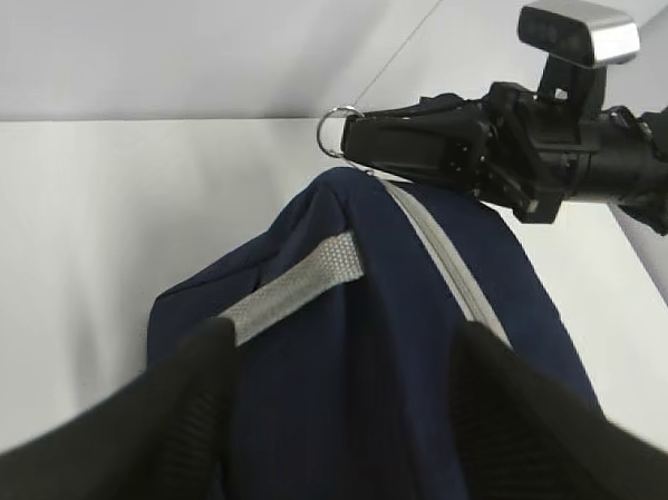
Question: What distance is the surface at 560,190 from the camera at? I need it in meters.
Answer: Approximately 0.263 meters

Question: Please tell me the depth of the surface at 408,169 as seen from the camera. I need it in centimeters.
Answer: Approximately 29.6 centimeters

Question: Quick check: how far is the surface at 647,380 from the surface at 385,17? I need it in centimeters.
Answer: Approximately 51.1 centimeters

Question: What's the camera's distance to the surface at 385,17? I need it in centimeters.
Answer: Approximately 49.2 centimeters

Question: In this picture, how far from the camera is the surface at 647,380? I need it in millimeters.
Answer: Approximately 653 millimeters

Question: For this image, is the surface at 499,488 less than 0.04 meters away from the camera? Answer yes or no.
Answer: No

